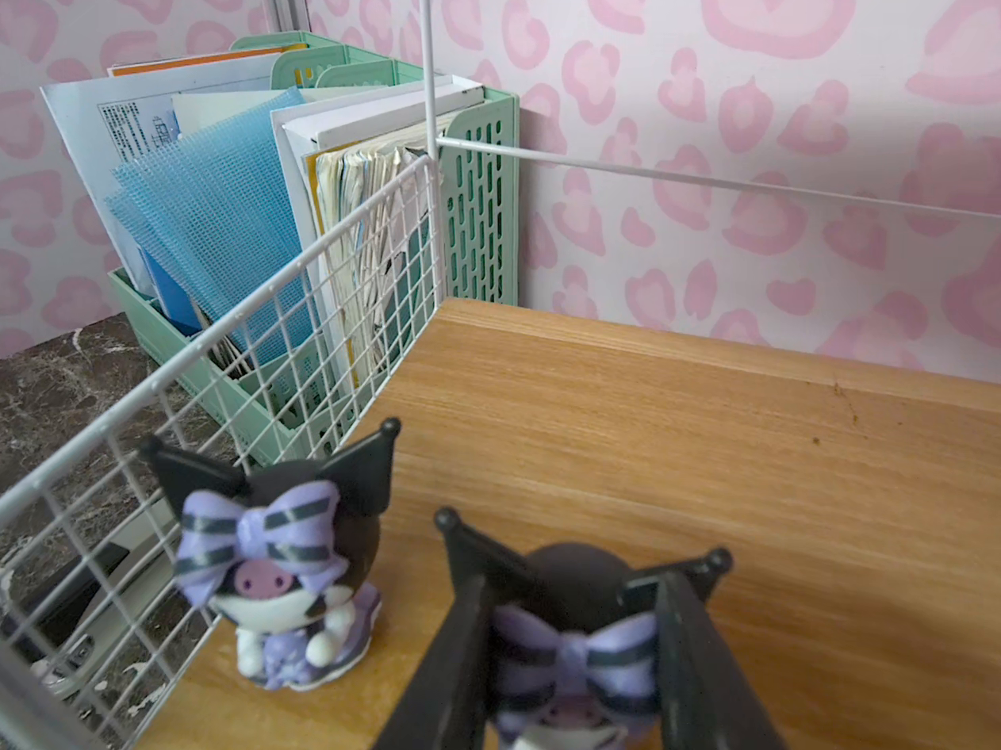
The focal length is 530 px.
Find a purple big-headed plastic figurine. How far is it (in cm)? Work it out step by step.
Position in the image: (278, 530)
Edges: (272, 466), (289, 687)
Size in pixels = sqrt((289 - 272)**2 + (687 - 466)**2) = 222 px
True size ~ 4.7 cm
Distance = focal length * true size / size in pixels = 530 * 4.7 / 222 = 11.2 cm
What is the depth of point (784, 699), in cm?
13.5
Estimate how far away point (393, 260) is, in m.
0.408
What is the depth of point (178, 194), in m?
0.396
